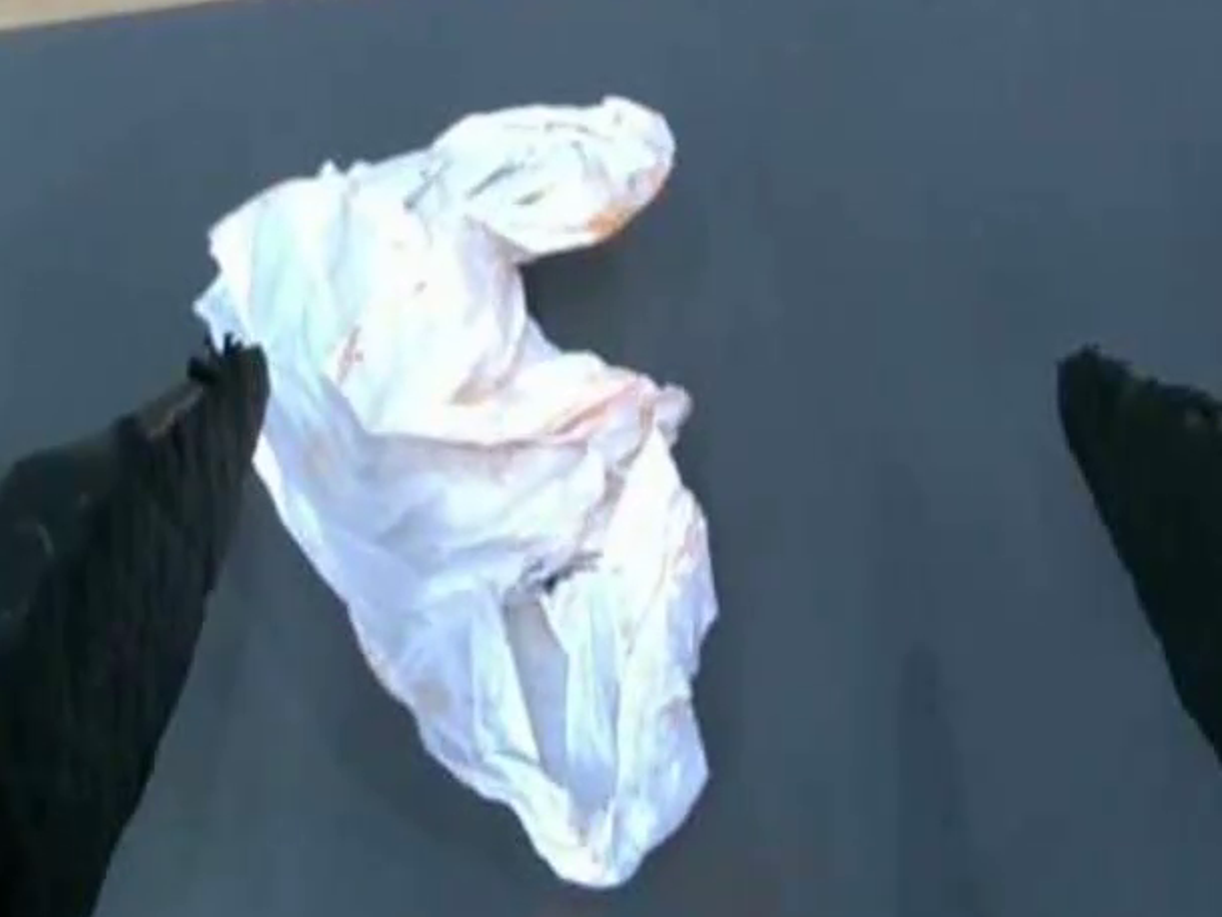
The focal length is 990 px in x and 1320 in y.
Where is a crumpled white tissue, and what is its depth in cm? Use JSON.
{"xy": [490, 460], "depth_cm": 13.7}
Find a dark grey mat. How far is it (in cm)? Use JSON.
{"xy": [1030, 161], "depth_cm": 18.7}
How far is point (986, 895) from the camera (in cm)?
13.1
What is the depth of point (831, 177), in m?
0.18
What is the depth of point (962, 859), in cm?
13.3
